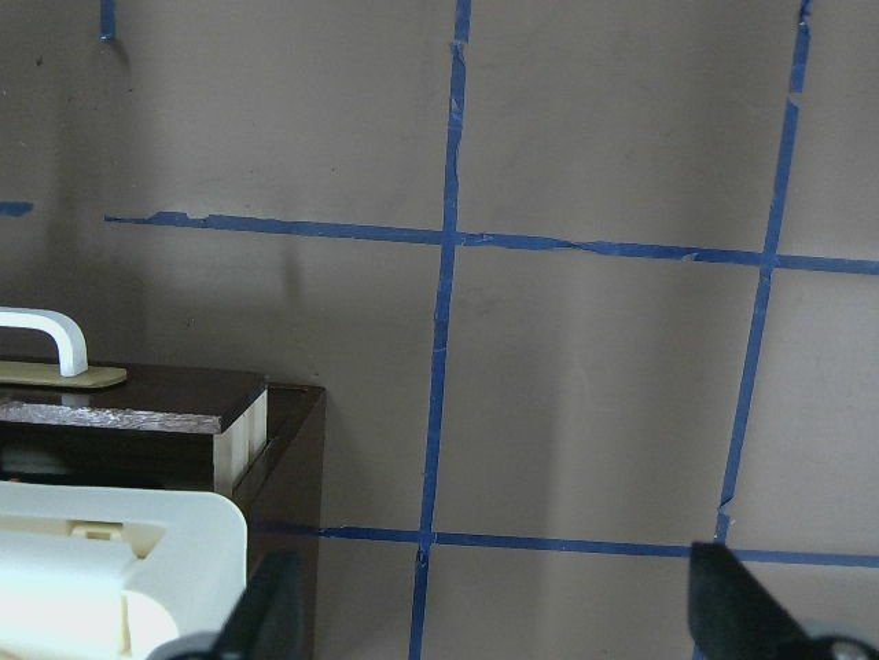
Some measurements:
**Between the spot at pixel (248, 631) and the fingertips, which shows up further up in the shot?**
The fingertips.

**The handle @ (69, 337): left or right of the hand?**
Left.

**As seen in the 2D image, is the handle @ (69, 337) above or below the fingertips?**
Above.

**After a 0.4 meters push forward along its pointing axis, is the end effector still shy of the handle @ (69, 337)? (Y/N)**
N.

